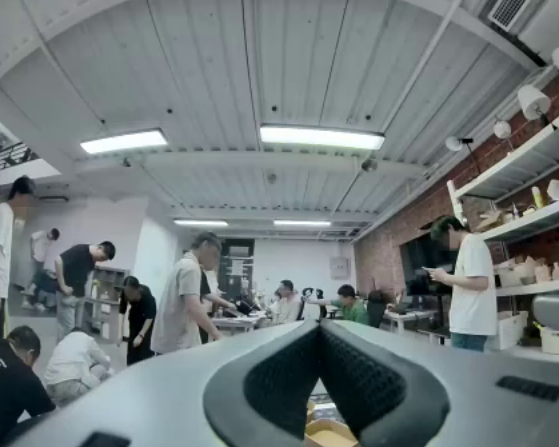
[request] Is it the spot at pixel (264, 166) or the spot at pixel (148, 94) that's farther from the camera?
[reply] the spot at pixel (264, 166)
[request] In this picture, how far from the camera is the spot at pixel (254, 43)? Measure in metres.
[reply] approx. 1.31 m
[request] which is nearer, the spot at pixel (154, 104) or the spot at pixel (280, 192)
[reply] the spot at pixel (154, 104)
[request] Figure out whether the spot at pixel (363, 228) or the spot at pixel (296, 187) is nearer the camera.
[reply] the spot at pixel (296, 187)
